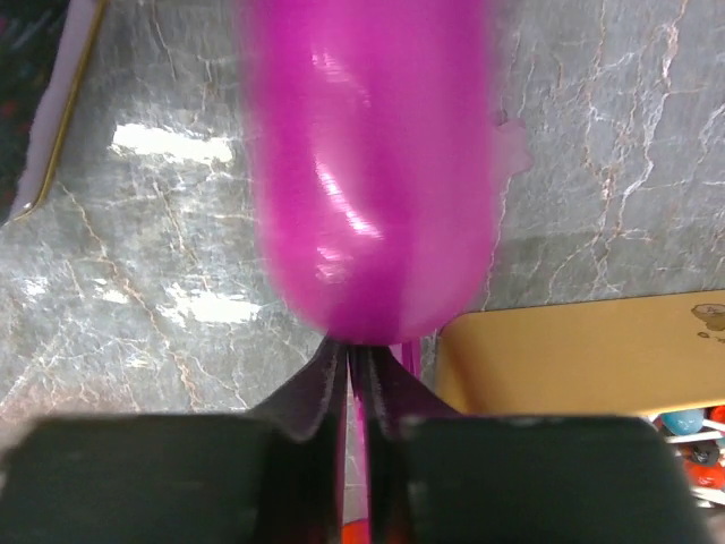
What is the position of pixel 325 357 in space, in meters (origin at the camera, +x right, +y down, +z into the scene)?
(-0.009, 0.021, 0.111)

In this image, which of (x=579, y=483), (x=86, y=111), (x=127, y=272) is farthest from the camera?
(x=127, y=272)

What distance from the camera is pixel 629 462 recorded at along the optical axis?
0.03 meters

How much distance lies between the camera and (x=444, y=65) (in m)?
0.08

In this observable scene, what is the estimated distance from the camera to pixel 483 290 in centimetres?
15.2

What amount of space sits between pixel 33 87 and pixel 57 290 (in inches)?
2.67

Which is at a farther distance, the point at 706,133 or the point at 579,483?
the point at 706,133

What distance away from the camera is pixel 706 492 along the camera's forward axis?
0.631ft

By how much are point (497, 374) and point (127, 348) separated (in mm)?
119

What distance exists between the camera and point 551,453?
3.3cm

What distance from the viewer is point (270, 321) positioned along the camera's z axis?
0.485 feet

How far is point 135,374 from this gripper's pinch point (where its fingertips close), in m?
0.08

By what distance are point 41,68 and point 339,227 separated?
6.6cm

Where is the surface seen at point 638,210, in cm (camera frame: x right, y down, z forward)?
(9.1, -2.1, 14.4)

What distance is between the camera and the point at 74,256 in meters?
0.13

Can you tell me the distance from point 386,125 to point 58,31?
67 millimetres

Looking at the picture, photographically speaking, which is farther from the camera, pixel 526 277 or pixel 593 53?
pixel 526 277

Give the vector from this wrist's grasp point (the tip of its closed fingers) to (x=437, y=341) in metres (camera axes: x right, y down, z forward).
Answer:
(0.030, 0.004, 0.013)

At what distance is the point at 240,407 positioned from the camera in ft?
0.55

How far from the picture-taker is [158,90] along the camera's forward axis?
109 millimetres

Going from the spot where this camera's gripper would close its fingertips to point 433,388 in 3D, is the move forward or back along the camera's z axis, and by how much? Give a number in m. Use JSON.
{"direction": "forward", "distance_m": 0.024}

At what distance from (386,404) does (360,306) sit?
0.067 ft

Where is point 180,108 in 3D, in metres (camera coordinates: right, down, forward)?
(-0.046, -0.042, 0.112)

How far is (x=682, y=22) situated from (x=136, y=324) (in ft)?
0.59

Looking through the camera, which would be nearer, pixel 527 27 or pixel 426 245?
pixel 426 245

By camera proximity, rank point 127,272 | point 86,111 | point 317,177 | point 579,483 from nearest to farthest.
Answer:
point 579,483 → point 317,177 → point 86,111 → point 127,272

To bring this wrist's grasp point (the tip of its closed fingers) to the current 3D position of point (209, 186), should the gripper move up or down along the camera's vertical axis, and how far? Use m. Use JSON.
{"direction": "up", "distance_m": 0.045}
